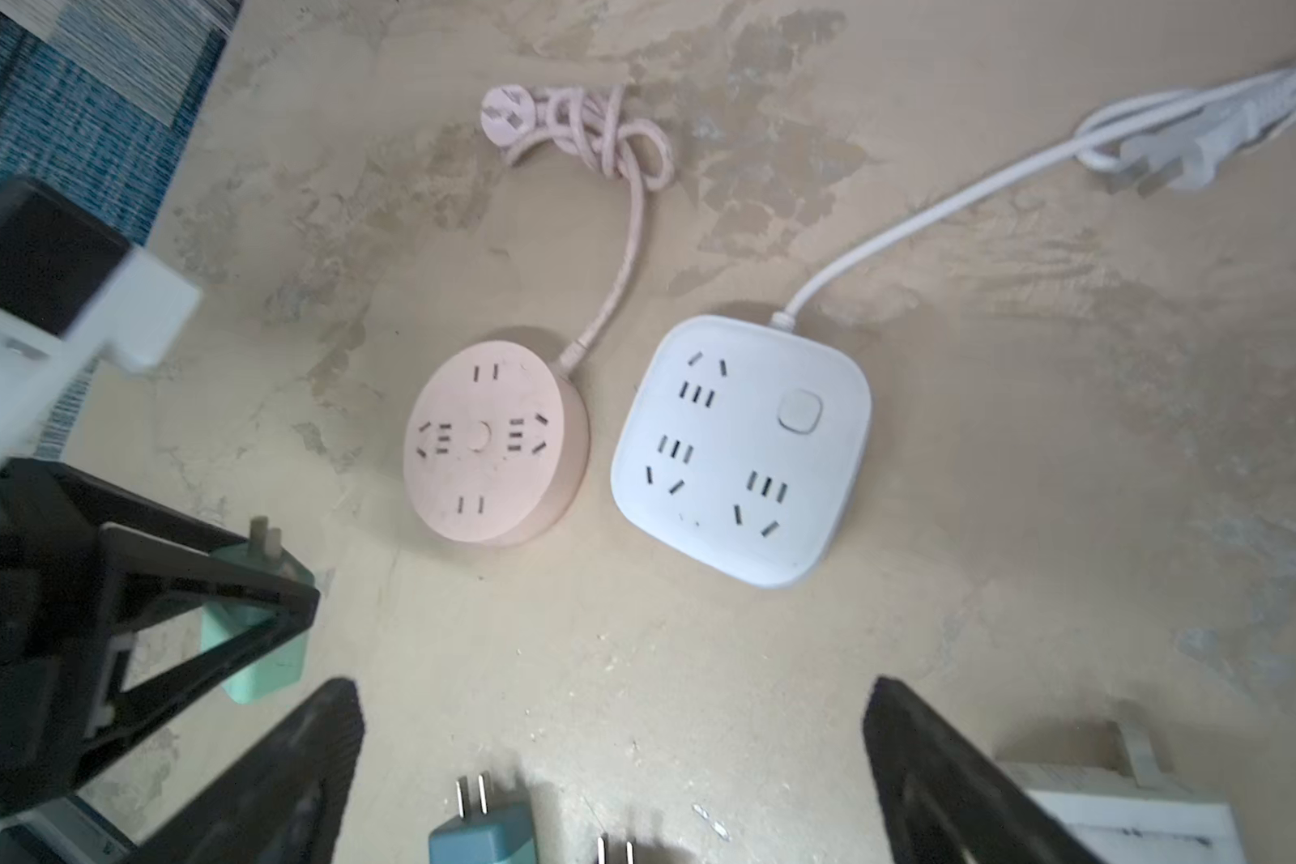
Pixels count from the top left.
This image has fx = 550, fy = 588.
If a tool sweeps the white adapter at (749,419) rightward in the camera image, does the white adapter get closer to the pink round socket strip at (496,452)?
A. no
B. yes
A. no
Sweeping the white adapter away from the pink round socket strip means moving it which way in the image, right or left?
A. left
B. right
B. right
